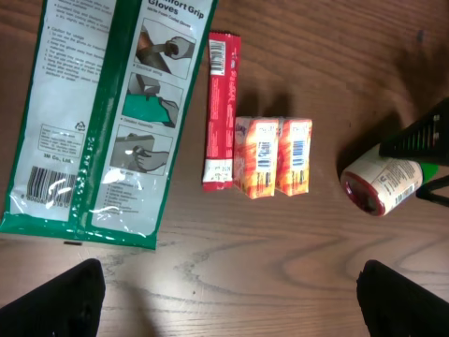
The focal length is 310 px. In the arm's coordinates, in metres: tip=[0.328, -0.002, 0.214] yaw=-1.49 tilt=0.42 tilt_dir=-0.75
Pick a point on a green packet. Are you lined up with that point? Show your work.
Green packet: pixel (107, 111)
Where the gripper would land: (159, 167)
Error right in the image ≈ -0.043 m
Error up in the image ≈ 0.052 m
Image right, in the arm's axes = (cos(yaw), sin(yaw)) = (cos(-1.49), sin(-1.49)) = (0.081, -0.997)
Image up, in the arm's axes = (-sin(yaw), cos(yaw)) = (0.997, 0.081)
Move = error right * image right + error up * image up = -0.043 * (0.081, -0.997) + 0.052 * (0.997, 0.081) = (0.048, 0.047) m
Target = tip + move = (0.328, -0.002) + (0.048, 0.047) = (0.376, 0.045) m
Distance to move = sqrt(0.048^2 + 0.047^2) = 0.067 m
Lined up (within 0.02 m)? 0.067 >= 0.02, so no
